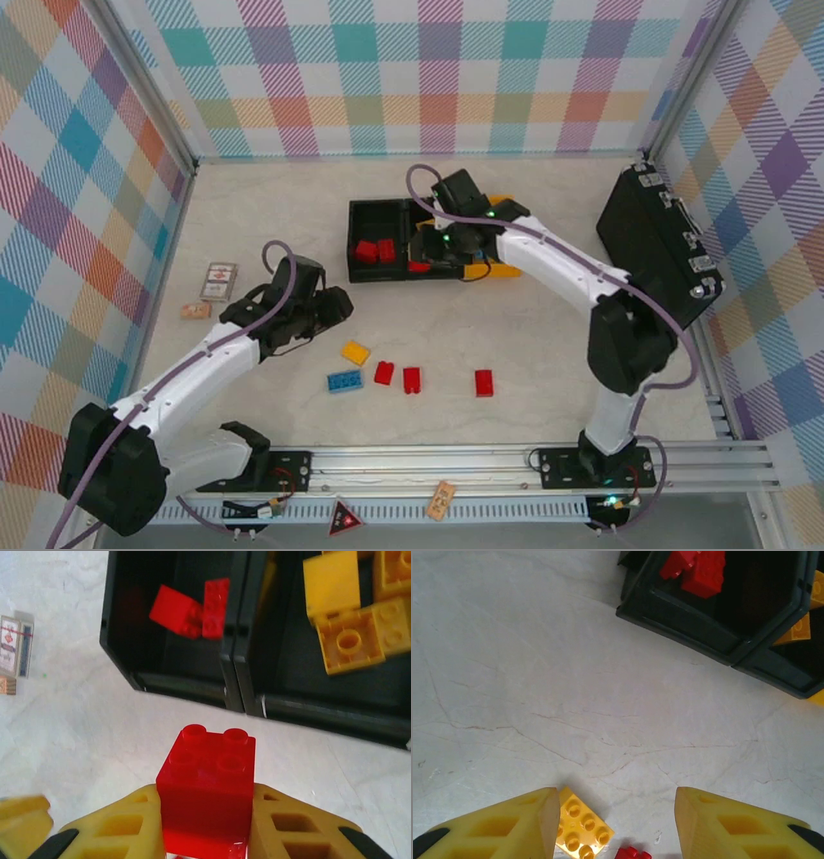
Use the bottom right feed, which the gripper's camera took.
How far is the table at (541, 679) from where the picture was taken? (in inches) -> 7.1
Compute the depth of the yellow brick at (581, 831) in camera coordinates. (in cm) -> 17.4
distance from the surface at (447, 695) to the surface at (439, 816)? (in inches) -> 3.0
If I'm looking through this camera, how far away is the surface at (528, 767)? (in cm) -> 17.8
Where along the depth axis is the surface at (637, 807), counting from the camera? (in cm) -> 21.8
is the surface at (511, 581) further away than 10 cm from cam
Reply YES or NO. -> YES
